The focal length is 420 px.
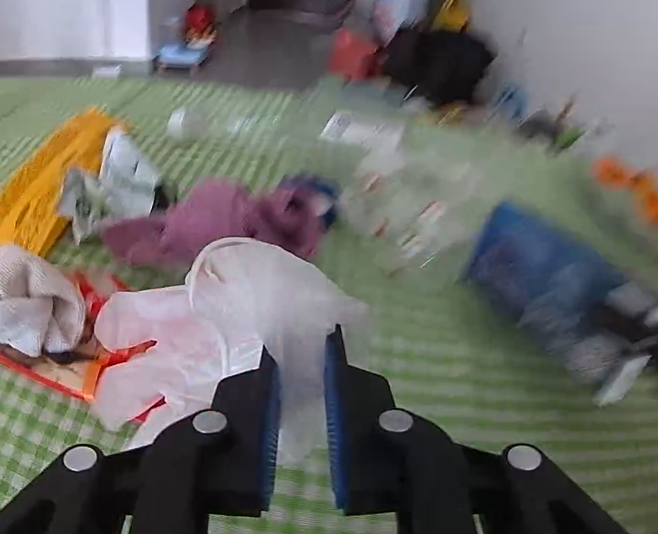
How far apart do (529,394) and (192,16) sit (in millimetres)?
3161

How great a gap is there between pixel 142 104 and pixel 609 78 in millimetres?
1131

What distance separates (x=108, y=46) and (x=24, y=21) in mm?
809

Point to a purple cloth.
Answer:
(223, 227)

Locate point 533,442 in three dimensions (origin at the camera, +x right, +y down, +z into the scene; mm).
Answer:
(125, 107, 220)

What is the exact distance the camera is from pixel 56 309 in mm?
195

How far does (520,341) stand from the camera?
0.276 meters

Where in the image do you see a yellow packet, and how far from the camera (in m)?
(44, 192), 0.278 m

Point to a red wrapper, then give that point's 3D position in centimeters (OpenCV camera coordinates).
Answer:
(44,357), at (-15.6, 5.4, 19.4)

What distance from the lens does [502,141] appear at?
1.697 feet

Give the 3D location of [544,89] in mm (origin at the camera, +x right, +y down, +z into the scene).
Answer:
(791, -621, 1296)

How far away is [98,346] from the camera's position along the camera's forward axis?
20.3 centimetres

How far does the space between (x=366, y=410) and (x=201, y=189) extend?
0.199m

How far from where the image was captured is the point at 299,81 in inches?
101.71

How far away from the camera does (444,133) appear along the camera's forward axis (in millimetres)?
501

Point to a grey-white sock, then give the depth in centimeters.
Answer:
(20,302), 17.8 centimeters

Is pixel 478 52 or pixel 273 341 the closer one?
pixel 273 341

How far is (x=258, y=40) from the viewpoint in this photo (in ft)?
10.562

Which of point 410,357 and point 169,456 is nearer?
point 169,456

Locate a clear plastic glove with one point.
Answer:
[250,316]

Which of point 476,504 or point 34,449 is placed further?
point 34,449

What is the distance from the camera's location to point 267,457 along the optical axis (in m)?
0.075
